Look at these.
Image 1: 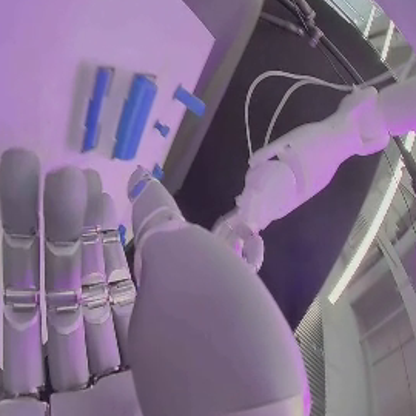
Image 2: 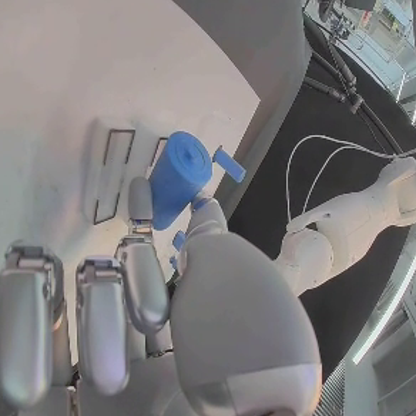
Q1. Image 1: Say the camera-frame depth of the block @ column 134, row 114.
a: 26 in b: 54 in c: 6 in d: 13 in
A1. c: 6 in

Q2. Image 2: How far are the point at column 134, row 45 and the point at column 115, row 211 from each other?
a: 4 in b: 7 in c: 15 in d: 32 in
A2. a: 4 in

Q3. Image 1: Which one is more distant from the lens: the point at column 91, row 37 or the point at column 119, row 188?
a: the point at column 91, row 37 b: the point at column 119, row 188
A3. b: the point at column 119, row 188

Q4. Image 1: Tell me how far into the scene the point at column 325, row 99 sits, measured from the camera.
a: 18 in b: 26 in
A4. b: 26 in

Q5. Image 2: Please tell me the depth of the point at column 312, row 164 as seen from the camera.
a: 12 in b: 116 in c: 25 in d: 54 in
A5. c: 25 in

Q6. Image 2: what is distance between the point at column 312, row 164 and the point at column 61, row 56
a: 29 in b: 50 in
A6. a: 29 in

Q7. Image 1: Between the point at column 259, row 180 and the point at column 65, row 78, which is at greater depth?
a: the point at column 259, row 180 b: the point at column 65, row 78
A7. a: the point at column 259, row 180

